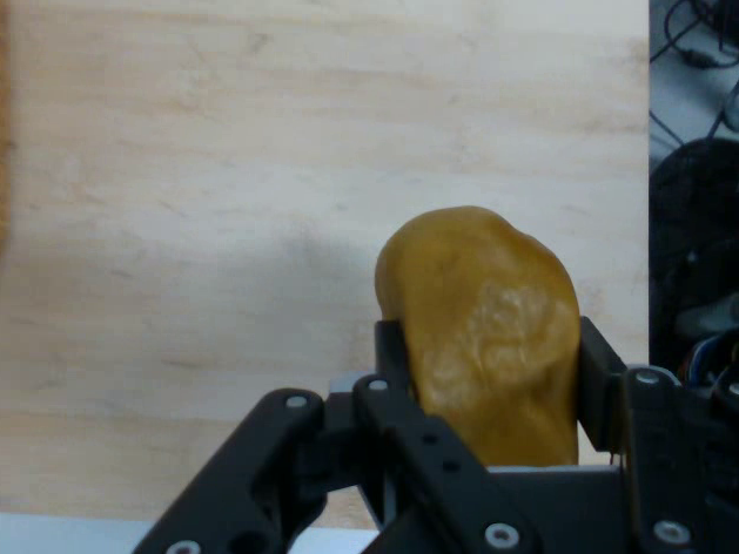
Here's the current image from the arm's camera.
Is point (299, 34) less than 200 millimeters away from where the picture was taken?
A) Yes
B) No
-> B) No
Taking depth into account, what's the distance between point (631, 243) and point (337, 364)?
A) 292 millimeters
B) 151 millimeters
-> B) 151 millimeters
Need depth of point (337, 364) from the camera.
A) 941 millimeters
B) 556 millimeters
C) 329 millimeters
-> C) 329 millimeters
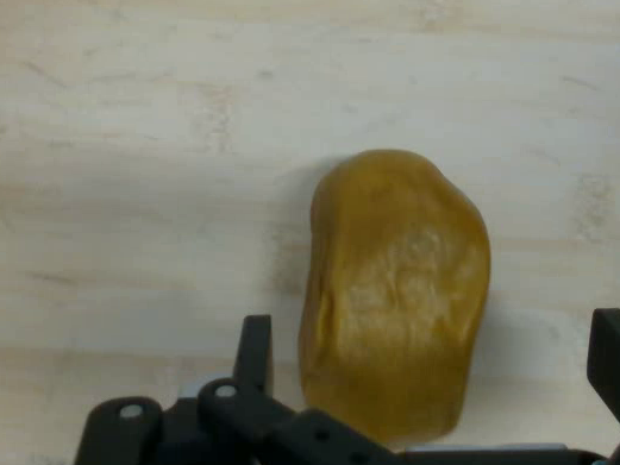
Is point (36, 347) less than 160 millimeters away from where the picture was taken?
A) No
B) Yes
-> A) No
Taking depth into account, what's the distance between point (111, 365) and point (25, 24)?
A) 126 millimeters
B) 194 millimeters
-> A) 126 millimeters
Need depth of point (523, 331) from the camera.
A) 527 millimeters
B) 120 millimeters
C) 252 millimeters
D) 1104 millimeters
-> C) 252 millimeters
